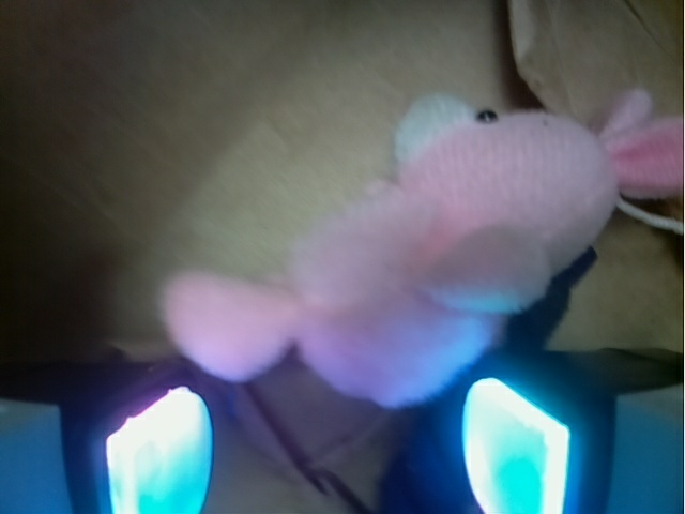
Please tell me the depth of the surface at (405, 436) as seen from the camera.
Answer: 82 mm.
How far into the scene is the surface at (132, 63), counting from the camera?
Answer: 72 mm.
I'm wondering how far the surface at (405, 436) is from the surface at (642, 332).
Answer: 66 mm.
So how far is the surface at (132, 63) from the surface at (656, 69)?
Answer: 134 mm.
What's the z-distance of the surface at (656, 69) from the camera?
Answer: 84 mm.
Checking: how far is the surface at (89, 194) from my camera right now?
Answer: 77 mm.
How far is the surface at (642, 332) from me, looking through this camera?
Answer: 82 mm.
